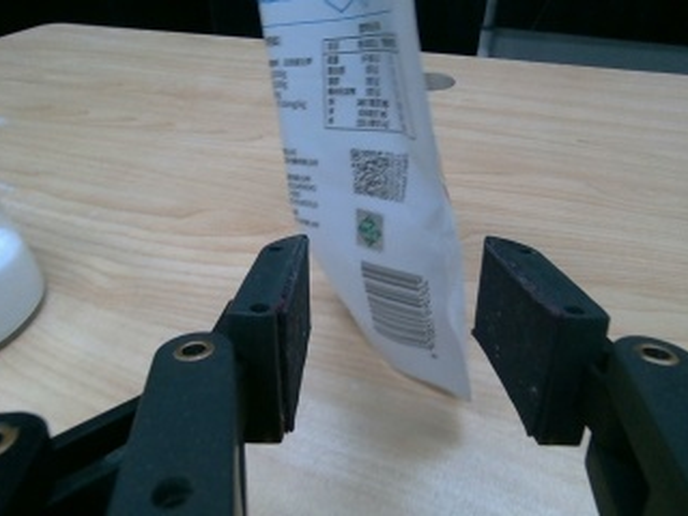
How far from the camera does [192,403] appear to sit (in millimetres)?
59

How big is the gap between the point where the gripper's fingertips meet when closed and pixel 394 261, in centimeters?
3.4

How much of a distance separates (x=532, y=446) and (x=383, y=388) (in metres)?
0.054

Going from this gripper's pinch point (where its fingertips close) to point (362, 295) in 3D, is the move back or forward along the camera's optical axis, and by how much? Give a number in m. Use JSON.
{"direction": "forward", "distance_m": 0.051}

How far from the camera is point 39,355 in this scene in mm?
193

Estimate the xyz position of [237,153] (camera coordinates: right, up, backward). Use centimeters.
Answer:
(-7.3, 7.2, -32.5)

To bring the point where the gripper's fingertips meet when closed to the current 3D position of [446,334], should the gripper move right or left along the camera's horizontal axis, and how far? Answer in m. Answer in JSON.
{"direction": "right", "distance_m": 0.021}

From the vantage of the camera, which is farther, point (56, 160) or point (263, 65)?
point (263, 65)

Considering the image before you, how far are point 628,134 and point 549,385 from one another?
322 mm

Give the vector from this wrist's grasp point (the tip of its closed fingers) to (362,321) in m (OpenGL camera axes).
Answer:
(-0.005, -0.017, -0.060)

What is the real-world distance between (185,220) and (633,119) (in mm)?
329

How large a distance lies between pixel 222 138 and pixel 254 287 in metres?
0.287

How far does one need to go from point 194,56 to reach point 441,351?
469 mm

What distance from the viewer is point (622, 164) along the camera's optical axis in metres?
0.295

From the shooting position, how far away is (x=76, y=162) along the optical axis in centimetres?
32.5

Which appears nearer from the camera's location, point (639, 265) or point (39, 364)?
point (39, 364)

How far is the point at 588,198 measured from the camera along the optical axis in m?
0.267

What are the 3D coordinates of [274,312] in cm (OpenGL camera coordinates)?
(-1.1, -0.9, -7.3)

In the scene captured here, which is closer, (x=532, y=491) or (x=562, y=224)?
(x=532, y=491)

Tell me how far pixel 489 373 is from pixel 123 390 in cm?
13.9

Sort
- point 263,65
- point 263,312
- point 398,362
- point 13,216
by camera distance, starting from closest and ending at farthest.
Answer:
point 263,312, point 398,362, point 13,216, point 263,65

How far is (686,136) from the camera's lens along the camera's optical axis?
320 mm

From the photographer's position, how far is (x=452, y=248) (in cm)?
13.0

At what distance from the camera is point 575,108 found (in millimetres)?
363

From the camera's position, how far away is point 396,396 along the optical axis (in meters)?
0.171

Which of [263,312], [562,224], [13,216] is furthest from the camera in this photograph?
[13,216]

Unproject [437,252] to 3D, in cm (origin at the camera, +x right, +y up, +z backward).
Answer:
(2.6, 0.2, -13.1)
